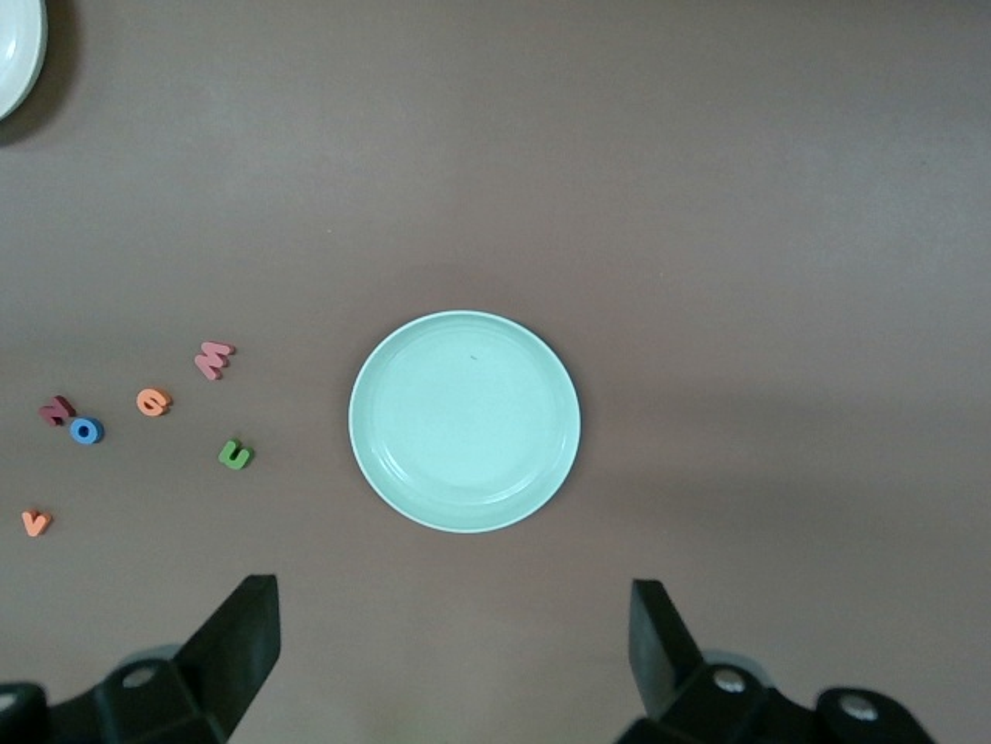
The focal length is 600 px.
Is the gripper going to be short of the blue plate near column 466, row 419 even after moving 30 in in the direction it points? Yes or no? no
